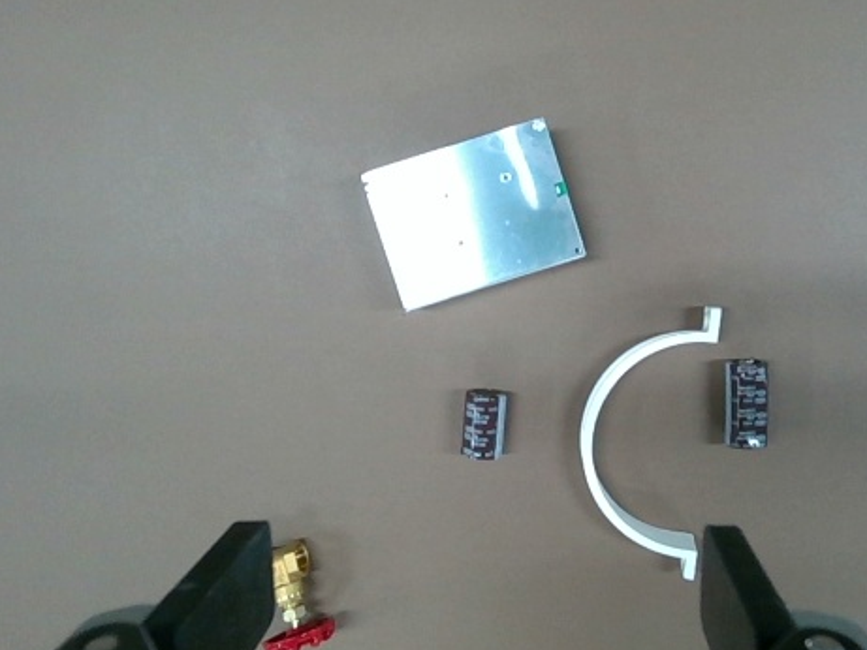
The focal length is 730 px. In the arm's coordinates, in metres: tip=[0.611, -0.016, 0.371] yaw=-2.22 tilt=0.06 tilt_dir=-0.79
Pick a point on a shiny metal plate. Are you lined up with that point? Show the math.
Shiny metal plate: at (474, 215)
Going straight down, the gripper lands at: (516, 357)
Error right in the picture ≈ -0.024 m
Error up in the picture ≈ 0.103 m
Picture right, in the arm's axes = (cos(yaw), sin(yaw)) = (cos(-2.22), sin(-2.22)) = (-0.605, -0.797)
Picture up, in the arm's axes = (-sin(yaw), cos(yaw)) = (0.797, -0.605)
Move = error right · picture right + error up · picture up = -0.024 · (-0.605, -0.797) + 0.103 · (0.797, -0.605) = (0.097, -0.043) m
Goal = tip + move = (0.611, -0.016) + (0.097, -0.043) = (0.708, -0.059) m
Length of the move = √(0.097² + (-0.043)²) = 0.106 m
Lined up (within 0.02 m)? 0.106 ≥ 0.02, so no
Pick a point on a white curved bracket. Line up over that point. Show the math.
White curved bracket: at (670, 543)
Going straight down, the gripper lands at: (516, 357)
Error right in the picture ≈ 0.110 m
Error up in the picture ≈ -0.137 m
Picture right, in the arm's axes = (cos(yaw), sin(yaw)) = (cos(-2.22), sin(-2.22)) = (-0.605, -0.797)
Picture up, in the arm's axes = (-sin(yaw), cos(yaw)) = (0.797, -0.605)
Move = error right · picture right + error up · picture up = 0.110 · (-0.605, -0.797) + (-0.137) · (0.797, -0.605) = (-0.176, -0.005) m
Goal = tip + move = (0.611, -0.016) + (-0.176, -0.005) = (0.435, -0.021) m
Length of the move = √((-0.176)² + (-0.005)²) = 0.176 m
Lined up before the move (within 0.02 m)? 0.176 ≥ 0.02, so no
